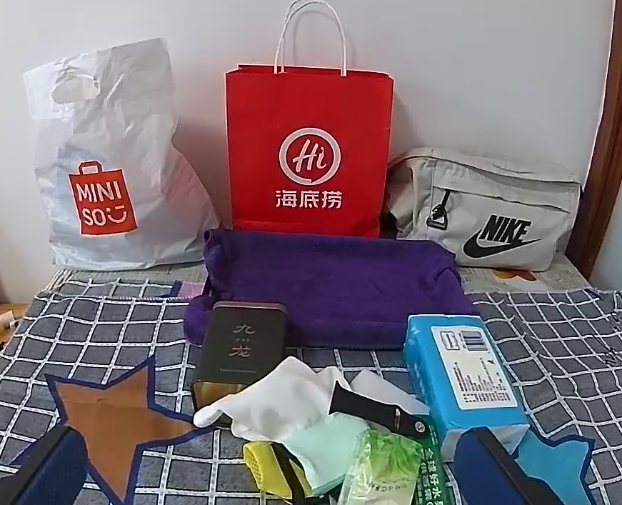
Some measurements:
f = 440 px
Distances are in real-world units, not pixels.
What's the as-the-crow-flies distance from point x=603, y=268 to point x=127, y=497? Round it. 94 centimeters
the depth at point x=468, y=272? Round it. 68 centimeters
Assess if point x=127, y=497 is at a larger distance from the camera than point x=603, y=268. no
